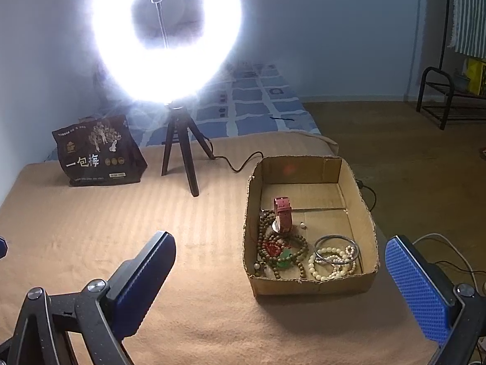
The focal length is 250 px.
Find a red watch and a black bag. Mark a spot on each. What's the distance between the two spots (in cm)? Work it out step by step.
Red watch: at (281, 204), depth ≈ 37.5 cm
Black bag: at (98, 152), depth ≈ 49.8 cm
Difference in the image plane ≈ 44.2 cm
Depth difference = 49.8 − 37.5 = 12.3 cm
Total distance = √(difference in the image plane² + depth difference²) = √(44.2² + 12.3²) = 45.9 cm
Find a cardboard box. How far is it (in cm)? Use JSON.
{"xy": [321, 188], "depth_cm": 49.9}
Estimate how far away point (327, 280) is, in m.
0.27
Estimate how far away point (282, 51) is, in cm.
164.9
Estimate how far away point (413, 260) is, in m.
0.08
